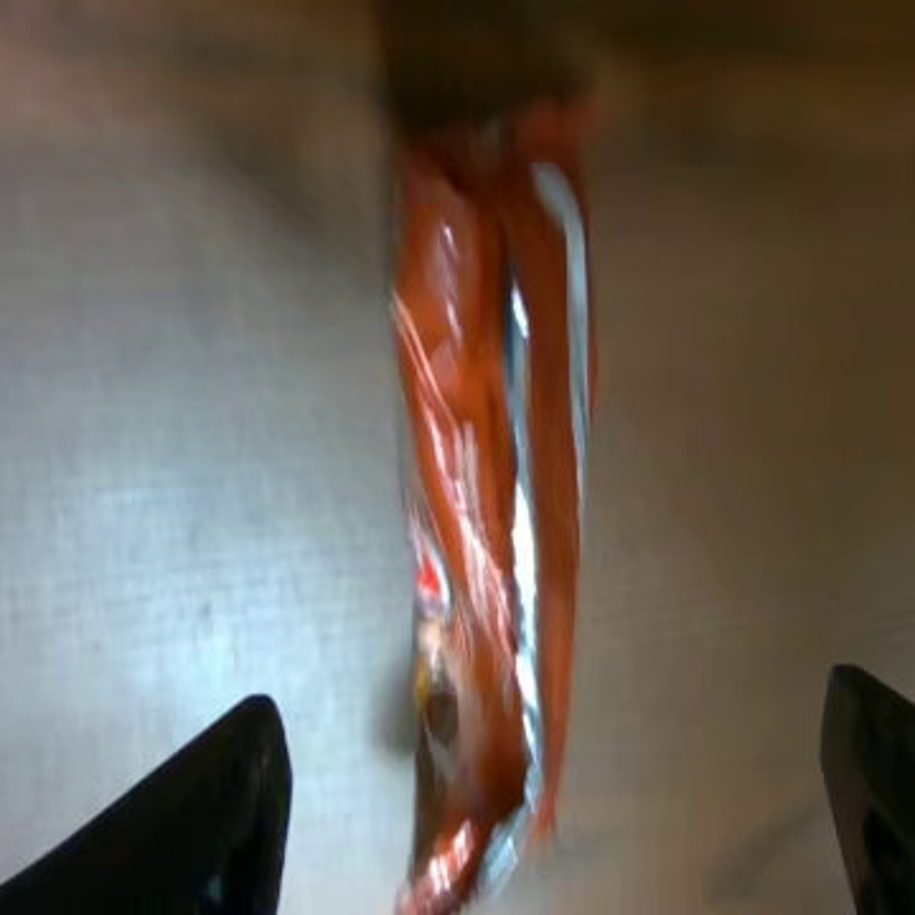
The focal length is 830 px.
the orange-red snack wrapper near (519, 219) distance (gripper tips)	95 millimeters
